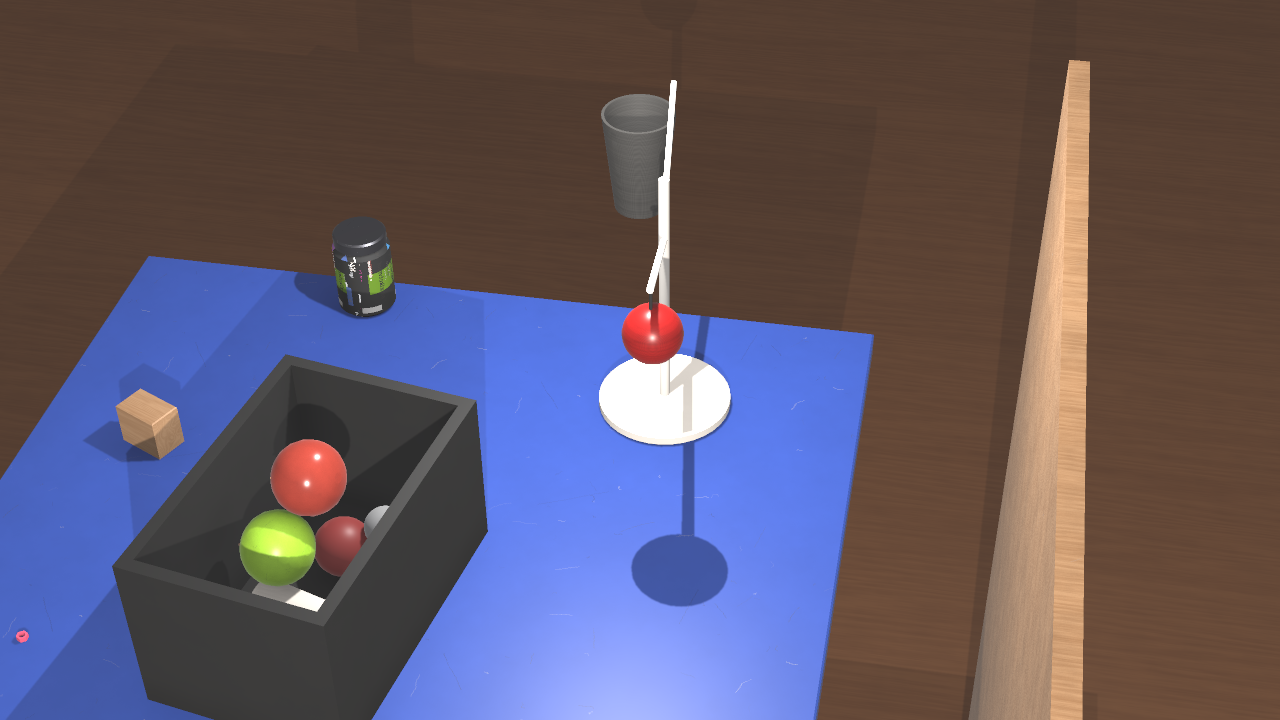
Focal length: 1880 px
depth from camera for the ball @ (652, 333)
Answer in m.
Answer: about 1.68 m
depth from camera for the block @ (150, 423)
Answer in m.
Answer: about 1.90 m
depth from camera for the cup @ (636, 151)
Answer in m.
Answer: about 1.91 m
depth from camera for the jar @ (363, 266)
Answer in m.
Answer: about 2.06 m
depth from camera for the spot at pixel (1115, 86)
Answer in m.
Answer: about 4.25 m
depth from camera for the spot at pixel (1017, 174)
Answer in m.
Answer: about 3.98 m
Camera distance of the spot at pixel (352, 409) (m)?
Answer: about 1.79 m
Along the viewing direction, how far away is the spot at pixel (277, 434) (m)?
Answer: about 1.79 m
